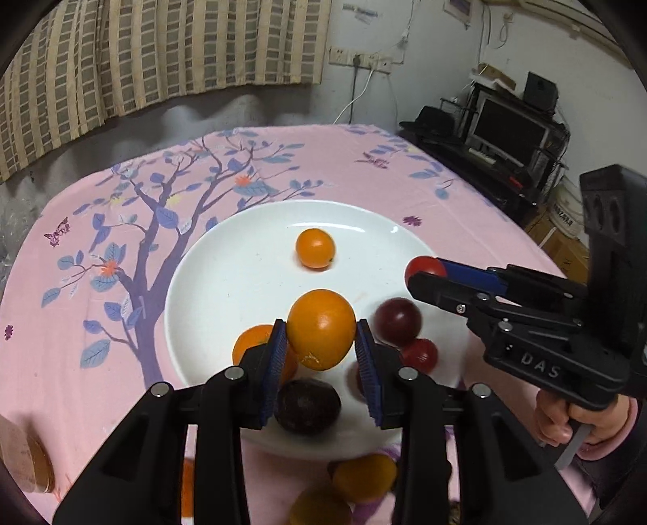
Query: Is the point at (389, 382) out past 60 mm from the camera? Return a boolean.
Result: True
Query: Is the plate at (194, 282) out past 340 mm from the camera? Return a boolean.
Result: False
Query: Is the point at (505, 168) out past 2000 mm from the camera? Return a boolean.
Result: False
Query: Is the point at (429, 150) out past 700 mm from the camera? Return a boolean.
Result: True
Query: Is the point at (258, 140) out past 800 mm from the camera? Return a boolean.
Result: False
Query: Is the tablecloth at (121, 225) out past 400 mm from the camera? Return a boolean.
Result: False
